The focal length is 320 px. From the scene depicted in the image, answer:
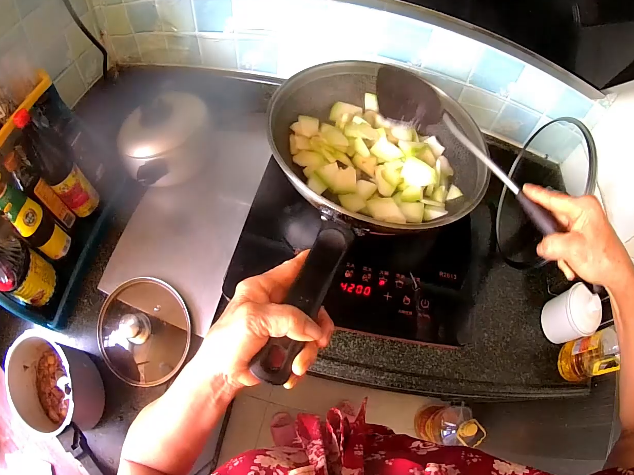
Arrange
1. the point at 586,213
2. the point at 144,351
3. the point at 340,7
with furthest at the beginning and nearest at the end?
1. the point at 144,351
2. the point at 340,7
3. the point at 586,213

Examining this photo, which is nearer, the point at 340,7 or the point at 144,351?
the point at 340,7

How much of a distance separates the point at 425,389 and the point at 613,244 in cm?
39.5

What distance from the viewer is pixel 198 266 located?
515mm

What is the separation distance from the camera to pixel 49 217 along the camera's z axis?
0.420 meters

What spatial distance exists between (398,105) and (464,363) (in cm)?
44.7

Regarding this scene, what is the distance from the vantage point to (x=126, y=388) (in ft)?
1.399

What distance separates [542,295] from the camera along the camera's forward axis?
0.561 metres

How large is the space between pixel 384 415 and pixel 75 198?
1318 mm

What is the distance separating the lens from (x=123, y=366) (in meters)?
0.448

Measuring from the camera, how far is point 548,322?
51.5cm

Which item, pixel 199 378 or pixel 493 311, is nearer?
pixel 199 378

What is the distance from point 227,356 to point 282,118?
12.98 inches

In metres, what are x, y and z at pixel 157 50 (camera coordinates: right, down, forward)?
(-0.411, -0.472, 0.624)

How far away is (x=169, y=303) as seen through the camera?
50.1cm

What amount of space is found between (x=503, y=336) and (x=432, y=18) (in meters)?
0.608

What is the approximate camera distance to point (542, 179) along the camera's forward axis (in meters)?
0.640

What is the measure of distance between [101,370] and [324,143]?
0.540 meters

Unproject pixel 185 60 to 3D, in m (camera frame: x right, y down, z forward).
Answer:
(-0.334, -0.440, 0.649)

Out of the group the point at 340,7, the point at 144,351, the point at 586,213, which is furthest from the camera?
the point at 144,351

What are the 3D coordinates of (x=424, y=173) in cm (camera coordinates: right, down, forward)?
(14.6, -8.6, 40.7)

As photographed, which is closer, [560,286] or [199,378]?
[199,378]

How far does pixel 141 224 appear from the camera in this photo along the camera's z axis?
55.8 centimetres
